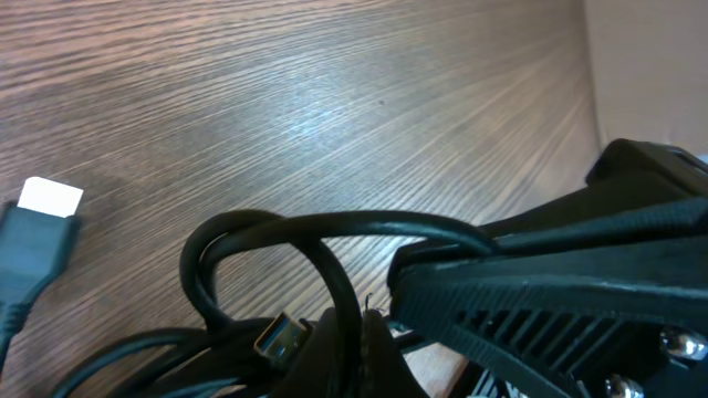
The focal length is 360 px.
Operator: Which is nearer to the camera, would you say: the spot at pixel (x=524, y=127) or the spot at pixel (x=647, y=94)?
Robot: spot at pixel (x=524, y=127)
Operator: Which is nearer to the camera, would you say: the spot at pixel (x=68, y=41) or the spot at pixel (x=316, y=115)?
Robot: spot at pixel (x=68, y=41)
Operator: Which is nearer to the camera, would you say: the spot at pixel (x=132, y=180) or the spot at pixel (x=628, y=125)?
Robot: spot at pixel (x=132, y=180)
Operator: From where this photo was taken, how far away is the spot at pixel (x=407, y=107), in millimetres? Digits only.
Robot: 299
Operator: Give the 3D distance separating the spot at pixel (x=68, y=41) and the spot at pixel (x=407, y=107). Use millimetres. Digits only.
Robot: 223
